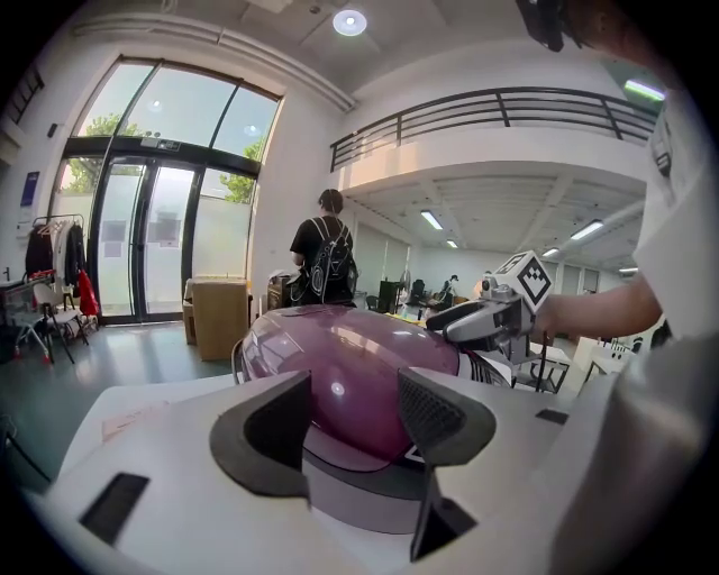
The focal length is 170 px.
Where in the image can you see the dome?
(349, 371)

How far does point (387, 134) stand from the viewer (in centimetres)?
220.5

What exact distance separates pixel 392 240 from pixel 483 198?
3.383 meters

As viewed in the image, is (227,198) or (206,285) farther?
(227,198)

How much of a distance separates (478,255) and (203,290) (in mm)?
7122

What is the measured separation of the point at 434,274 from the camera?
613.5 cm

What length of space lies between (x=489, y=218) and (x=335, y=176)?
3545 mm

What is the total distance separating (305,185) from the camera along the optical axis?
115.87 inches

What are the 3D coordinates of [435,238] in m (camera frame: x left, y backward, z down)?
(-3.128, -6.095, -1.916)

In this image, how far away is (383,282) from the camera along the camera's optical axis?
4.984m

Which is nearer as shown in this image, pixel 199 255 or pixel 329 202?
pixel 329 202

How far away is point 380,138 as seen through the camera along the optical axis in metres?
2.318

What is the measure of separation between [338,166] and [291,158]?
3.205 feet

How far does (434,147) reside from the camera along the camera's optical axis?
165.0 centimetres

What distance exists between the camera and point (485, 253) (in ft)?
16.559

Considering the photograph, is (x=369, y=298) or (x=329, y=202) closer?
(x=329, y=202)

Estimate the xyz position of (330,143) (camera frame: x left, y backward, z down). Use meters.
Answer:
(0.540, -3.102, -3.253)

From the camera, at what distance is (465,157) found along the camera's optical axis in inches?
56.62
